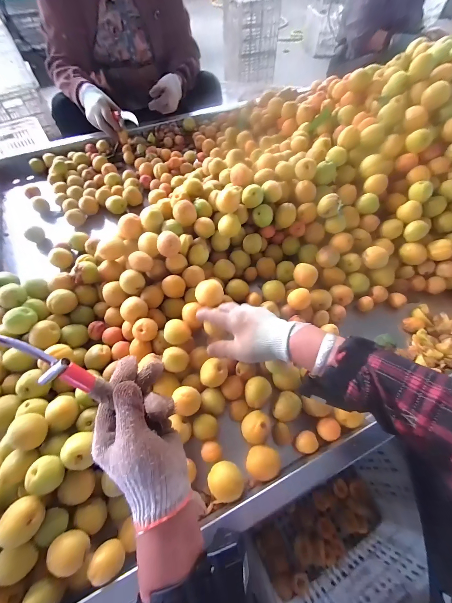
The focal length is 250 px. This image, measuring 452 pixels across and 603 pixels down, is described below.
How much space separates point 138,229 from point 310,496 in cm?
78.4

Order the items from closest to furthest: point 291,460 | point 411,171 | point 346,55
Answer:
1. point 291,460
2. point 411,171
3. point 346,55

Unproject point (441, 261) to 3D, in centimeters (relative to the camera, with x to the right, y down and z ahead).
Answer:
(44.6, -8.2, 51.3)

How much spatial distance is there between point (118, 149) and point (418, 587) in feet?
4.040

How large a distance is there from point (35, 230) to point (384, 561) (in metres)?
1.059

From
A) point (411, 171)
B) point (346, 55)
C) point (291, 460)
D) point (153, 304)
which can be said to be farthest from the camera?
point (346, 55)

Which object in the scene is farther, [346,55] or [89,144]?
[346,55]

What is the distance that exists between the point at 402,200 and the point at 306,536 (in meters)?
0.816

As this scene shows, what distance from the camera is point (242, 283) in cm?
51.0

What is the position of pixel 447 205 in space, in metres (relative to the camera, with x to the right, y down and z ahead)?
(0.463, -0.202, 0.521)

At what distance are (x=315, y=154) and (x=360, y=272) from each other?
299mm

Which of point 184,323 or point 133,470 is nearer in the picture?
point 133,470

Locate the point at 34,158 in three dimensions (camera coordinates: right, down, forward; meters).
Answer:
(-0.579, -0.434, 0.754)

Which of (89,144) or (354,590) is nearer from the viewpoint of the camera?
(354,590)

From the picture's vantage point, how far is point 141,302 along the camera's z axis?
0.437 meters

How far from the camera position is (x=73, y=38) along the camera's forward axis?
783 mm

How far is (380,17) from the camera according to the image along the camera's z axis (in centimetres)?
107.1

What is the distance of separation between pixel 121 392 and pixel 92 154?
79.3 cm

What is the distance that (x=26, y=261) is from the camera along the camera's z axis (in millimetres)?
686

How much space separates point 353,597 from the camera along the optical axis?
47.3cm

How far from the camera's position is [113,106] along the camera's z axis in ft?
2.317

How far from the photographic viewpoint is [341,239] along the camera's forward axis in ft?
1.687

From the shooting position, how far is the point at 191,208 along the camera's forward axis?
50.4 cm
